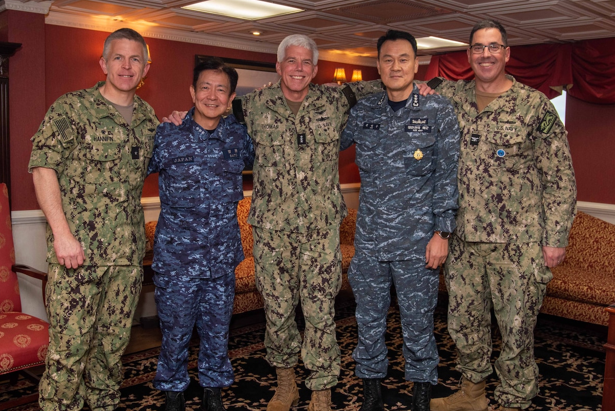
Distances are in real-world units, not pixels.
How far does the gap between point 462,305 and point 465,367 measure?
428 millimetres

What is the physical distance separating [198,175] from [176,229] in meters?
0.28

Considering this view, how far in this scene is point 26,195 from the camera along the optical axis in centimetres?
438

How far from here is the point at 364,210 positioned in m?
2.97

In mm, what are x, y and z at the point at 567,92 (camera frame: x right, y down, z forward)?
(2610, -1136, 5934)

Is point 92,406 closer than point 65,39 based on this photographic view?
Yes

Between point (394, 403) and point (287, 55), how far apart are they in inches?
79.8

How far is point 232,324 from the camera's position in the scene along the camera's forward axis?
4.84 meters

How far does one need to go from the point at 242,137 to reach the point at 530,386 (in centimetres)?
187

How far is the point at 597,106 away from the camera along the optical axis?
5.78 metres

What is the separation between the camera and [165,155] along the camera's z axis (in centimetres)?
283

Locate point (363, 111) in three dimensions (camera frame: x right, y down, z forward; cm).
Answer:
(28, -48, 300)

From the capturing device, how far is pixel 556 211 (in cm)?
281

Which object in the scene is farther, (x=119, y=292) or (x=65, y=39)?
(x=65, y=39)

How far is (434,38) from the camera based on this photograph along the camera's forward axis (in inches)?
231

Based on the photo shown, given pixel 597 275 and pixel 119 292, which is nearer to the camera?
pixel 119 292

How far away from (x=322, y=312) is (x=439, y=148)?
0.98 metres

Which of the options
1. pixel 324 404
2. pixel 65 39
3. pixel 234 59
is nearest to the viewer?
pixel 324 404

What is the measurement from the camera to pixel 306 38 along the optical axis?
2.81m

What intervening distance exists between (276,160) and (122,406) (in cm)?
168

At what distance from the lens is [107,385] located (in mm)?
2825

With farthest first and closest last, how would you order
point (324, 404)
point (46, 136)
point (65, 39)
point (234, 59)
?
point (234, 59) → point (65, 39) → point (324, 404) → point (46, 136)

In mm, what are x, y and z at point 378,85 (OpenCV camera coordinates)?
(366, -620, 3052)
